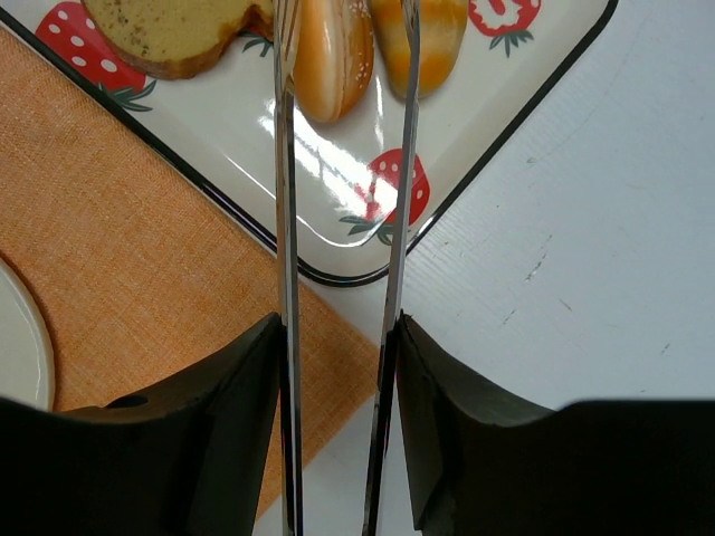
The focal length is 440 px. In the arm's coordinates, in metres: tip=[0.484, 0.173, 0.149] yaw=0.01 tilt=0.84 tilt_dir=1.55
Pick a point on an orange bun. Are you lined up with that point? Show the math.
Orange bun: pixel (341, 50)
Spot straight below the gripper: (341, 291)
Gap right in the picture ≈ -0.001 m
Gap up in the picture ≈ 0.127 m
Picture right, in the arm's axes = (cos(yaw), sin(yaw)) = (cos(0.01), sin(0.01)) = (1.000, 0.010)
Picture up, in the arm's axes = (-sin(yaw), cos(yaw)) = (-0.010, 1.000)
Move = gap right × picture right + gap up × picture up = -0.001 × (1.000, 0.010) + 0.127 × (-0.010, 1.000) = (-0.002, 0.127) m
Target = tip + move = (0.484, 0.173) + (-0.002, 0.127) = (0.482, 0.300) m
Distance to move = √((-0.002)² + 0.127²) = 0.127 m
Lined up (within 0.02 m)? 0.127 ≥ 0.02, so no
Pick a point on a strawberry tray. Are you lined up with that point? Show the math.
Strawberry tray: pixel (335, 279)
Spot straight below the gripper: (341, 291)
Gap right in the picture ≈ -0.003 m
Gap up in the picture ≈ 0.008 m
Picture right, in the arm's axes = (cos(yaw), sin(yaw)) = (cos(0.01), sin(0.01)) = (1.000, 0.010)
Picture up, in the arm's axes = (-sin(yaw), cos(yaw)) = (-0.010, 1.000)
Move = gap right × picture right + gap up × picture up = -0.003 × (1.000, 0.010) + 0.008 × (-0.010, 1.000) = (-0.003, 0.008) m
Target = tip + move = (0.484, 0.173) + (-0.003, 0.008) = (0.481, 0.181) m
Distance to move = √((-0.003)² + 0.008²) = 0.009 m
Lined up (within 0.02 m)? 0.009 < 0.02, so yes
